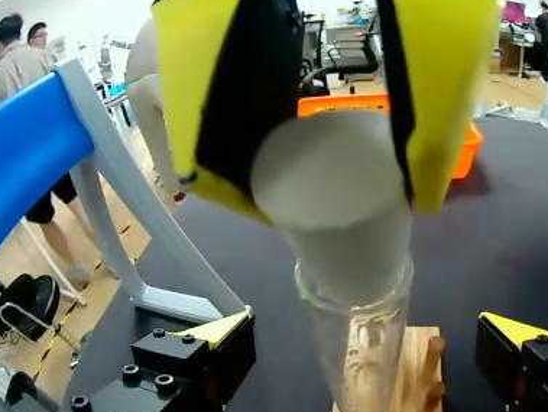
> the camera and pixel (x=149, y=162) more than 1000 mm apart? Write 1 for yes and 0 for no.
1
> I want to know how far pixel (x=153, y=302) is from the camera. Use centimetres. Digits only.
32.5
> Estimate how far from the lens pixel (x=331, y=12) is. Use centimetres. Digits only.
409.8
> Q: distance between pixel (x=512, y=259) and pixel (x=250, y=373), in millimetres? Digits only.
290
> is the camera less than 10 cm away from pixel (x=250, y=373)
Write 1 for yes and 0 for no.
0
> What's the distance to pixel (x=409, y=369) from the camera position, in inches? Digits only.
7.7
